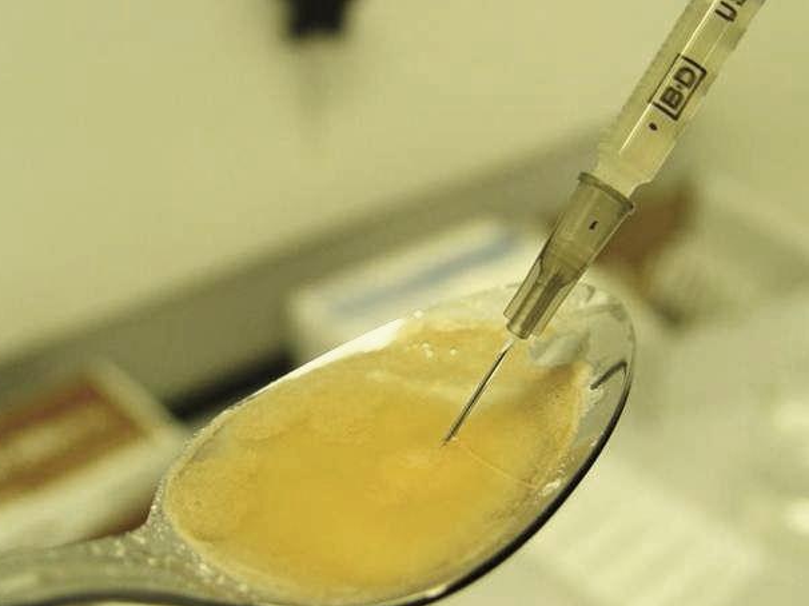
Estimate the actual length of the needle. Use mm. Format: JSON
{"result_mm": 13}
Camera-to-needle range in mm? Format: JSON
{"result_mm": 158}
